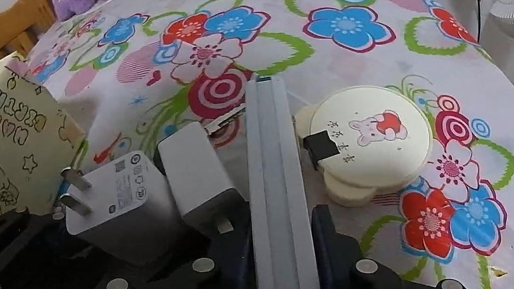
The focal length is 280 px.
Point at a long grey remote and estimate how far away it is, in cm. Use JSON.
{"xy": [282, 194], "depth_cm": 10.0}
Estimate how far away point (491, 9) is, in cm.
45.2
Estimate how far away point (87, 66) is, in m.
0.273
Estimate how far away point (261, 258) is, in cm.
8.6
